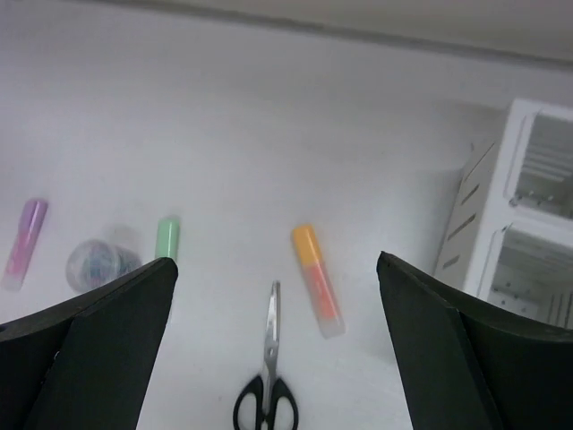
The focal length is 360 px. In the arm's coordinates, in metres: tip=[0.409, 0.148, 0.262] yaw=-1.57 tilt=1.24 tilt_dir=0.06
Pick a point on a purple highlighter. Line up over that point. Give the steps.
Purple highlighter: at (34, 210)
Where the gripper would land: (322, 313)
Offset right in the image ≈ -0.369 m
Offset up in the image ≈ 0.136 m
Image right, in the arm's axes = (cos(yaw), sin(yaw)) = (cos(-1.57), sin(-1.57)) = (0.001, -1.000)
Image up, in the arm's axes = (-sin(yaw), cos(yaw)) = (1.000, 0.001)
Move = offset right × image right + offset up × image up = -0.369 × (0.001, -1.000) + 0.136 × (1.000, 0.001) = (0.136, 0.369) m
Target = tip + move = (0.409, 0.148) + (0.136, 0.369) = (0.545, 0.517) m
Distance to move = √(0.136² + 0.369²) = 0.393 m
Lined up before the move (within 0.02 m)? 0.393 ≥ 0.02, so no
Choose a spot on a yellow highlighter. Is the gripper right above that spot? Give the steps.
Yellow highlighter: at (331, 322)
Where the gripper would land: (322, 313)
Offset right in the image ≈ 0.010 m
Offset up in the image ≈ -0.009 m
Image right, in the arm's axes = (cos(yaw), sin(yaw)) = (cos(-1.57), sin(-1.57)) = (0.001, -1.000)
Image up, in the arm's axes = (-sin(yaw), cos(yaw)) = (1.000, 0.001)
Move = offset right × image right + offset up × image up = 0.010 × (0.001, -1.000) + (-0.009) × (1.000, 0.001) = (-0.009, -0.010) m
Target = tip + move = (0.409, 0.148) + (-0.009, -0.010) = (0.400, 0.138) m
Distance to move = √((-0.009)² + (-0.010)²) = 0.013 m
Lined up (within 0.02 m)? 0.013 < 0.02, so yes
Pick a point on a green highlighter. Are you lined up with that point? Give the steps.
Green highlighter: at (167, 227)
Where the gripper would land: (322, 313)
Offset right in the image ≈ -0.174 m
Offset up in the image ≈ 0.099 m
Image right, in the arm's axes = (cos(yaw), sin(yaw)) = (cos(-1.57), sin(-1.57)) = (0.001, -1.000)
Image up, in the arm's axes = (-sin(yaw), cos(yaw)) = (1.000, 0.001)
Move = offset right × image right + offset up × image up = -0.174 × (0.001, -1.000) + 0.099 × (1.000, 0.001) = (0.099, 0.174) m
Target = tip + move = (0.409, 0.148) + (0.099, 0.174) = (0.508, 0.322) m
Distance to move = √(0.099² + 0.174²) = 0.200 m
Lined up (within 0.02 m)? 0.200 ≥ 0.02, so no
